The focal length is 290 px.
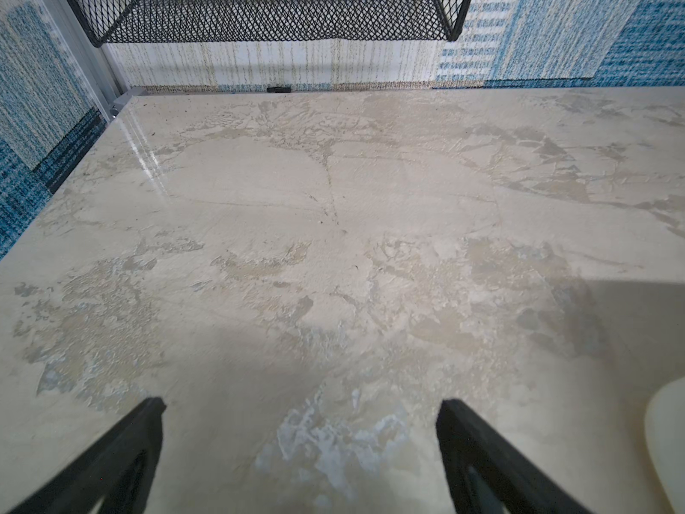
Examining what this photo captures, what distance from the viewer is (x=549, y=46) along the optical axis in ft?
1.222

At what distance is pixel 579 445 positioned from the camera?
0.514ft

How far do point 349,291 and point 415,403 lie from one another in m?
0.071

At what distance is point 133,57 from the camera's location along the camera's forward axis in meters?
0.354

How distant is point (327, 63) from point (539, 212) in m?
0.301

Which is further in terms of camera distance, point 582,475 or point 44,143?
point 44,143

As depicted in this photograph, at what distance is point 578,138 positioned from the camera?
308 mm

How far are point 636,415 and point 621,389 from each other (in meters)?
0.011

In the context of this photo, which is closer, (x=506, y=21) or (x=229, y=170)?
(x=229, y=170)

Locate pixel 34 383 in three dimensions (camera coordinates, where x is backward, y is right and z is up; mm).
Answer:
(-147, -179, -69)

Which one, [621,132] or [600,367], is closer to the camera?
[600,367]

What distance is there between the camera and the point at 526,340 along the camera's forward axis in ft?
0.608

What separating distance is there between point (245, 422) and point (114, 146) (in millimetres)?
301

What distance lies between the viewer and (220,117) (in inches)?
12.17

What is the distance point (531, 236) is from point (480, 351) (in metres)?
0.102

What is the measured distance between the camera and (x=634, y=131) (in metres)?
0.317

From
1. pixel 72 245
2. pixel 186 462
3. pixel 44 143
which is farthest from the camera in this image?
pixel 44 143

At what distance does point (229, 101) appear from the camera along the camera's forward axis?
329 millimetres

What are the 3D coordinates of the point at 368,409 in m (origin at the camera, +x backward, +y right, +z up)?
(-0.156, 0.013, -0.075)

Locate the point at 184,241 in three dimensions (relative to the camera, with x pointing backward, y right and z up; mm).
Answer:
(-210, -124, 11)

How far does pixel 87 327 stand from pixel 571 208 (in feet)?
1.183

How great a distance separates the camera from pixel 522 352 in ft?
0.594

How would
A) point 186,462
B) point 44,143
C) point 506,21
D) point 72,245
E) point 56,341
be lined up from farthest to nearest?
point 506,21 → point 44,143 → point 72,245 → point 56,341 → point 186,462
